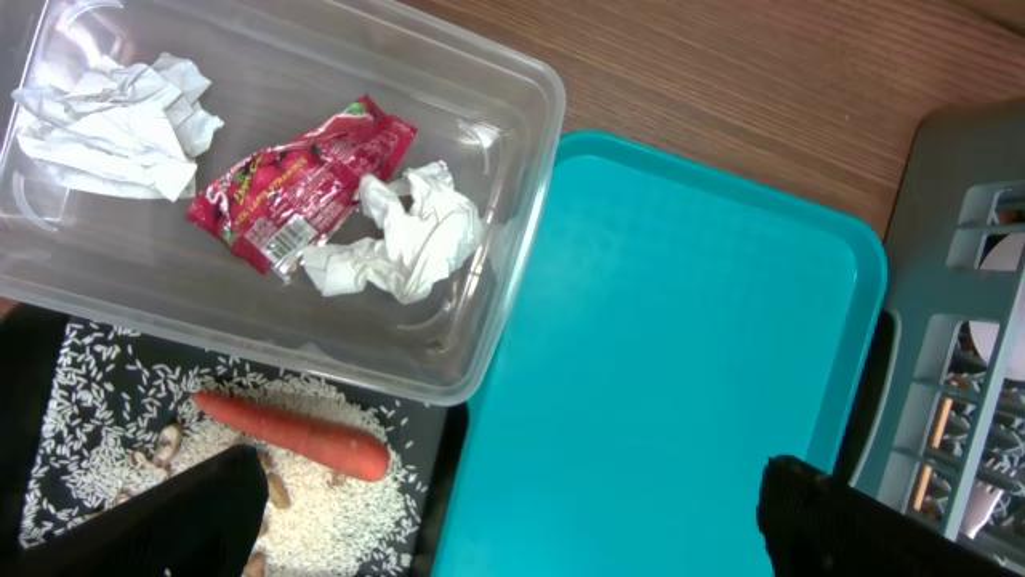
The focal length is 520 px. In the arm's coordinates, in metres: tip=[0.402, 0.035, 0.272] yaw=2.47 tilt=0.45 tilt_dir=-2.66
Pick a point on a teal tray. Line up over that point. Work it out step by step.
Teal tray: at (678, 361)
Spot straight below the gripper: (437, 317)
Offset right in the picture ≈ 0.183 m
Offset up in the picture ≈ -0.036 m
Picture right, in the arm's axes = (cos(yaw), sin(yaw)) = (cos(2.47), sin(2.47)) = (-0.783, 0.622)
Picture up, in the arm's axes = (-sin(yaw), cos(yaw)) = (-0.622, -0.783)
Move = offset right · picture right + offset up · picture up = 0.183 · (-0.783, 0.622) + (-0.036) · (-0.622, -0.783) = (-0.121, 0.142) m
New position = tip + move = (0.402, 0.035) + (-0.121, 0.142) = (0.281, 0.177) m
Distance to move = √((-0.121)² + 0.142²) = 0.187 m
Lined up before moving (within 0.02 m)? 0.187 ≥ 0.02, so no
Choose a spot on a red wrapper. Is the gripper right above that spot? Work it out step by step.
Red wrapper: at (279, 202)
Spot straight below the gripper: (437, 317)
Offset right in the picture ≈ -0.099 m
Offset up in the picture ≈ 0.075 m
Picture right, in the arm's axes = (cos(yaw), sin(yaw)) = (cos(2.47), sin(2.47)) = (-0.783, 0.622)
Picture up, in the arm's axes = (-sin(yaw), cos(yaw)) = (-0.622, -0.783)
Move = offset right · picture right + offset up · picture up = -0.099 · (-0.783, 0.622) + 0.075 · (-0.622, -0.783) = (0.031, -0.120) m
New position = tip + move = (0.402, 0.035) + (0.031, -0.120) = (0.433, -0.085) m
Distance to move = √(0.031² + (-0.120)²) = 0.124 m
Lined up (within 0.02 m)? 0.124 ≥ 0.02, so no
